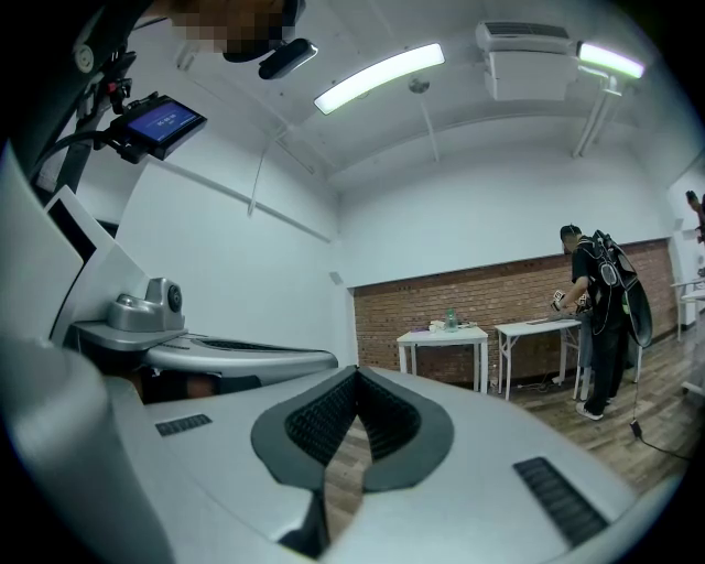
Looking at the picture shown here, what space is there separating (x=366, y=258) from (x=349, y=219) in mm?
736

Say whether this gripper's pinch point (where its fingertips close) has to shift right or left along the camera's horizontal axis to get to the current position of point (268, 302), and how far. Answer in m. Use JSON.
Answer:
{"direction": "left", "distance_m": 0.846}

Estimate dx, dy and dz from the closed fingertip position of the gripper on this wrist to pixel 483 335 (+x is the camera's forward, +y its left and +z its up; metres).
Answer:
(1.023, -1.014, -0.361)

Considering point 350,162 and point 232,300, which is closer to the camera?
point 232,300

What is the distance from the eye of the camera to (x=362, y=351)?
7.499 ft

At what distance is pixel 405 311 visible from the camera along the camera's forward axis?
2.054m

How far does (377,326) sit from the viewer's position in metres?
2.225

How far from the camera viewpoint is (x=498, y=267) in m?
1.550

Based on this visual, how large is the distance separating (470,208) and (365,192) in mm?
1553

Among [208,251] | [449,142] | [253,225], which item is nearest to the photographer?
[208,251]

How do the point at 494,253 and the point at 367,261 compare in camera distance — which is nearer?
the point at 494,253

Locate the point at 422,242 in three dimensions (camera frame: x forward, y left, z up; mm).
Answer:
(1909, -776, 500)

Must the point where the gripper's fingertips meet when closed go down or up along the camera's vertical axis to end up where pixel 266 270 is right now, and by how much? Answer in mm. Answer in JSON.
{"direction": "up", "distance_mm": 185}

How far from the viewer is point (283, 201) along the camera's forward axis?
5.581 feet

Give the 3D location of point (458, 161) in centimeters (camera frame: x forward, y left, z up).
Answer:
(172.3, -134.4, 164.6)

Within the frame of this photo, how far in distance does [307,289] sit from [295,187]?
1.304 meters

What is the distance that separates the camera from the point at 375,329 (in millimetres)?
2234

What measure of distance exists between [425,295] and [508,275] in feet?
3.267

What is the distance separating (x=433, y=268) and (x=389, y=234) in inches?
29.05

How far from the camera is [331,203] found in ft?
8.131

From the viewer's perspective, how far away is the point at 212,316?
3.331 feet

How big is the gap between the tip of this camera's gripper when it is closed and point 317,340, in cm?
199.3

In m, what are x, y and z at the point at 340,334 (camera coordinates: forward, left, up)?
(2.237, 0.239, -0.694)

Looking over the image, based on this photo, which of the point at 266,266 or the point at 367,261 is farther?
the point at 367,261

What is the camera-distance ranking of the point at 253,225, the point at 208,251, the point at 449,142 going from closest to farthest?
the point at 208,251 < the point at 253,225 < the point at 449,142

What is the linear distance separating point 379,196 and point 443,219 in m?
1.003

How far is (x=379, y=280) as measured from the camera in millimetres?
2140
